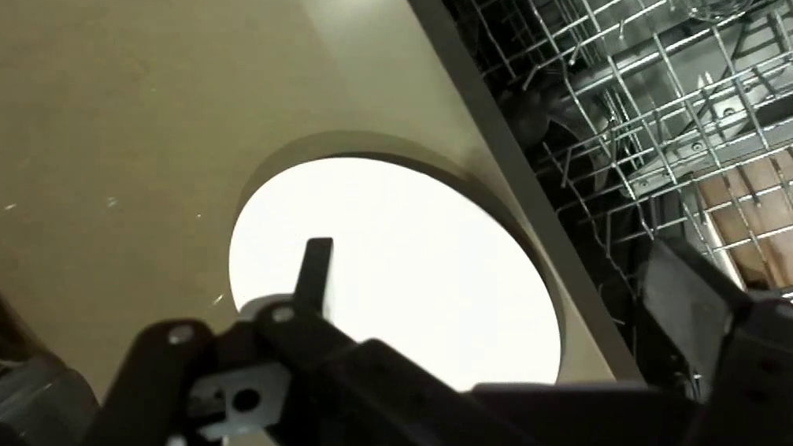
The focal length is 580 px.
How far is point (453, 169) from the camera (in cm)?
29.0
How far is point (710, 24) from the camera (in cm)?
48.5
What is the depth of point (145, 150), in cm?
37.1
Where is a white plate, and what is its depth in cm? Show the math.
Position in the image: (424, 266)
Edges: (242, 209), (557, 324)
Span in pixels = sqrt((557 - 242)^2 + (324 - 209)^2) = 335 px
Physical span ≈ 18.7 cm
Distance from the camera = focal length * physical span / span in pixels = 580 * 18.7 / 335 = 32.4 cm
